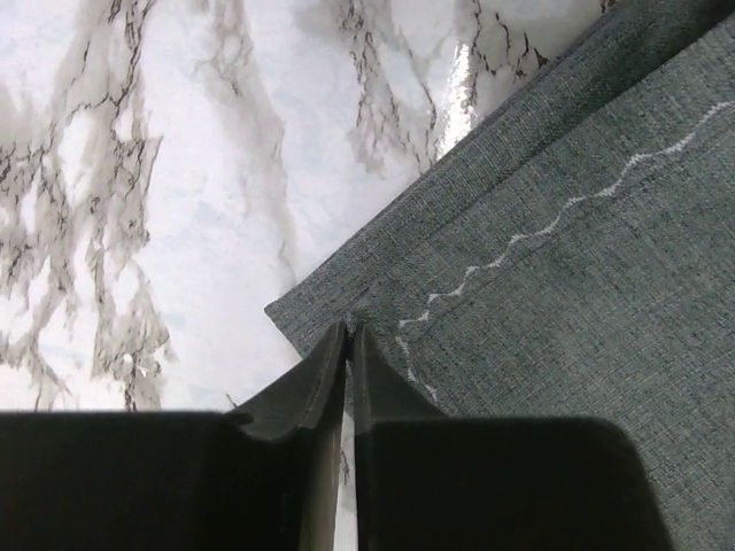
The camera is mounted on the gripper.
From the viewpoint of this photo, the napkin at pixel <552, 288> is 16.7 cm away.
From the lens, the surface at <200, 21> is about 19.0 cm away.
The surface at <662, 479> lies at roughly 16.0 cm from the camera.
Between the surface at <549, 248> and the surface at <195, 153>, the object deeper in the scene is the surface at <195, 153>.
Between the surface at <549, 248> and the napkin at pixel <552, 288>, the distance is 1.5 cm.
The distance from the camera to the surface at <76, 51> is 20.2 cm.
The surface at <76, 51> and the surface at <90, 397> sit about 16.2 cm from each other.
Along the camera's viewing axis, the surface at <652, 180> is 15.5 cm out.
